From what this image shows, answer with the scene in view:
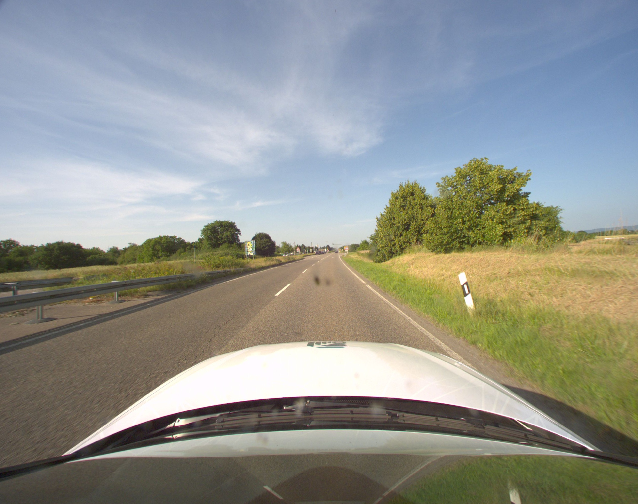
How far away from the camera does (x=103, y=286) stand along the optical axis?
6858mm

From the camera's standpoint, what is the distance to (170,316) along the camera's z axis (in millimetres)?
5762

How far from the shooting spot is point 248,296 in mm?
8199

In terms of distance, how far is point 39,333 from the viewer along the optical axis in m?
4.69

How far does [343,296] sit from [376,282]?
3.36 meters

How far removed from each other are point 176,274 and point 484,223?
1479cm

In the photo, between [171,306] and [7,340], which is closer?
[7,340]

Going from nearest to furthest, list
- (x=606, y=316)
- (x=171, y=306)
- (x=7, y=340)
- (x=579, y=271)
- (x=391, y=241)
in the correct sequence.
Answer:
(x=606, y=316)
(x=7, y=340)
(x=579, y=271)
(x=171, y=306)
(x=391, y=241)

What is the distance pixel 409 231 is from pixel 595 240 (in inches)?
688

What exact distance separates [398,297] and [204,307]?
224 inches

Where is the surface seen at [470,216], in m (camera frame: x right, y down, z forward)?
(7.63, -1.74, 12.38)

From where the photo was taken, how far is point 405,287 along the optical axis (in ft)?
26.9

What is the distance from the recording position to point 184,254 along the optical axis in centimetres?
7866

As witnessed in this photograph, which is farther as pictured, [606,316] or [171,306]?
[171,306]

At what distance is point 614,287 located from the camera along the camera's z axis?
417cm

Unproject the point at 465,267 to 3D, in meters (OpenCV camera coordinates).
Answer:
(5.42, 0.64, 9.11)

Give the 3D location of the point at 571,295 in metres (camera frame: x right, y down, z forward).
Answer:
(4.78, 0.85, 4.60)

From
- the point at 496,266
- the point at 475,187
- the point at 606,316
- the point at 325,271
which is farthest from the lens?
the point at 325,271

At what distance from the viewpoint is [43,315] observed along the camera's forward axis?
18.6 feet

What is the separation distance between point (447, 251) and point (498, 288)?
891 cm

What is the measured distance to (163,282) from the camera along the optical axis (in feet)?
30.8

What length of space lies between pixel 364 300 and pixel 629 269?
5274 millimetres

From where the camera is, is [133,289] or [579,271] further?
[133,289]
